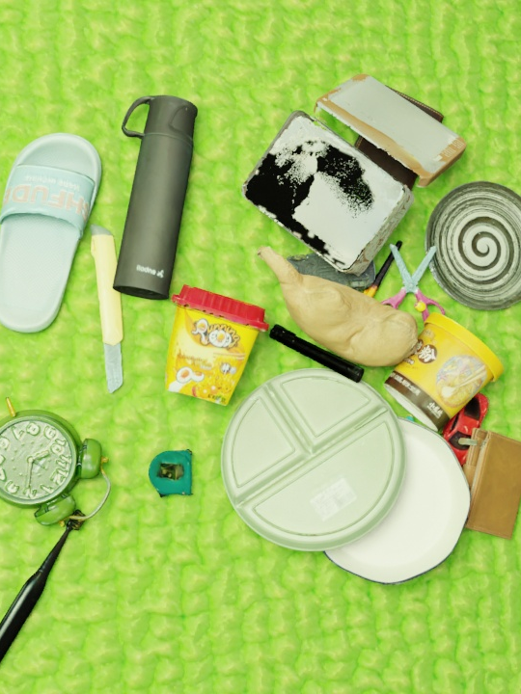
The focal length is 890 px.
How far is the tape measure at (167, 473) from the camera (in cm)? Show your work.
Edges: (170, 450), (170, 495)
Physical size ≈ 5.5 cm
Apparent size = 495 - 450 = 45 px
Distance from the camera = focal length * physical size / apparent size = 890 * 5.5 / 45 = 108.8 cm
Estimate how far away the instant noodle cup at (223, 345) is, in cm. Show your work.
Edges: (224, 296), (198, 398)
Physical size ≈ 12.7 cm
Apparent size = sqrt((224 - 198)^2 + (398 - 296)^2) = 105 px
Distance from the camera = focal length * physical size / apparent size = 890 * 12.7 / 105 = 107.6 cm
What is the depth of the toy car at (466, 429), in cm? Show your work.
Edges: (483, 394), (455, 456)
Physical size ≈ 9.1 cm
Apparent size = sqrt((483 - 455)^2 + (456 - 394)^2) = 68 px
Distance from the camera = focal length * physical size / apparent size = 890 * 9.1 / 68 = 119.1 cm
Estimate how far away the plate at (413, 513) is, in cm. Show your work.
Edges: (441, 437), (362, 578)
Physical size ≈ 20.3 cm
Apparent size = sqrt((441 - 362)^2 + (578 - 437)^2) = 162 px
Distance from the camera = focal length * physical size / apparent size = 890 * 20.3 / 162 = 111.5 cm
